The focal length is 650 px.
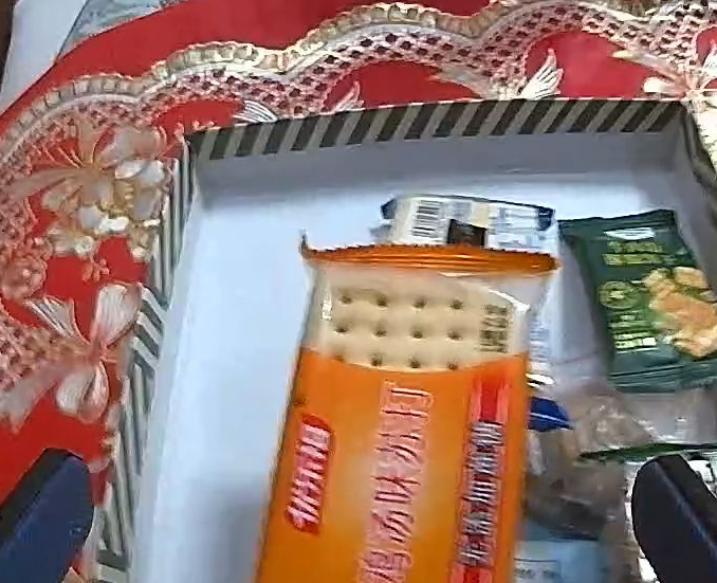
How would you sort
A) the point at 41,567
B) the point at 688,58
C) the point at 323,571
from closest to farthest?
the point at 41,567, the point at 323,571, the point at 688,58

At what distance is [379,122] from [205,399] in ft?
0.44

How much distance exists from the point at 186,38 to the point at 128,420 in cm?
24.9

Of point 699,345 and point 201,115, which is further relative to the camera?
point 201,115

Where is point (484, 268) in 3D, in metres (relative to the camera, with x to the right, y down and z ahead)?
(0.033, -0.006, 0.166)

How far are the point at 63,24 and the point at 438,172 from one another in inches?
23.01

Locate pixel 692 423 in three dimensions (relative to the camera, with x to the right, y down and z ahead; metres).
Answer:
(0.104, 0.042, 0.183)

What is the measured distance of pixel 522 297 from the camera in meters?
0.16

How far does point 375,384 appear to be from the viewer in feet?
0.50

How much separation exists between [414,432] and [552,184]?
0.567ft

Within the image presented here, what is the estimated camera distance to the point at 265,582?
0.14 metres

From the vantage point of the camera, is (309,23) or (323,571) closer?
(323,571)

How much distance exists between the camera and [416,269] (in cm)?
16.6

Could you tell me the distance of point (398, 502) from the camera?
14.0 cm

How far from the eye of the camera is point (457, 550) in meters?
0.14

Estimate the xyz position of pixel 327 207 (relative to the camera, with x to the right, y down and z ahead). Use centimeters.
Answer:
(-1.4, -3.7, 29.1)

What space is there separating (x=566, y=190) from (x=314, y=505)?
0.20 m

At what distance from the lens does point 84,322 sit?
0.915ft

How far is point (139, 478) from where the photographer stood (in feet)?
0.70

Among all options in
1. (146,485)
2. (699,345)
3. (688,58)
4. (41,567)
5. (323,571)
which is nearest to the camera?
(41,567)

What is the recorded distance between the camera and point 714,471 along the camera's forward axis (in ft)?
0.52

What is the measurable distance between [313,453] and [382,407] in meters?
0.02

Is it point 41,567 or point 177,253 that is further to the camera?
point 177,253
